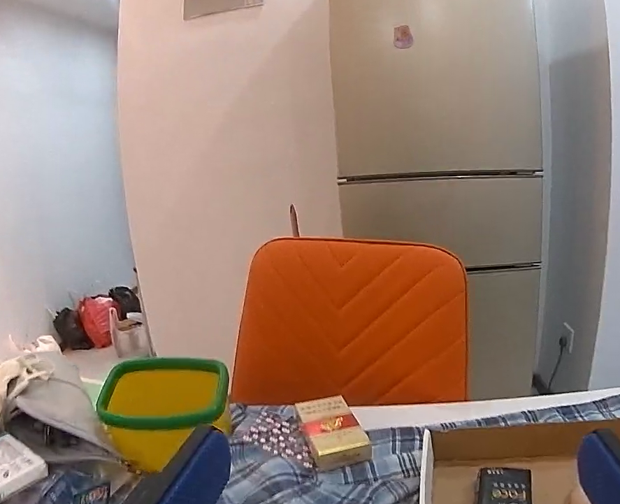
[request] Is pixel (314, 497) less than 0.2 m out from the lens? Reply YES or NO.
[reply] NO
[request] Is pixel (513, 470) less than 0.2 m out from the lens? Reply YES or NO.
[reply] NO
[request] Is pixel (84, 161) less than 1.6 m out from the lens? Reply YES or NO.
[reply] NO
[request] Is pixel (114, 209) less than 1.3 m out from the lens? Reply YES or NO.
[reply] NO
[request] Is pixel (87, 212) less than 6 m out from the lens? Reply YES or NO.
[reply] YES
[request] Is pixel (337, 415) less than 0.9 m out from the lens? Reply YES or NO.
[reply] YES
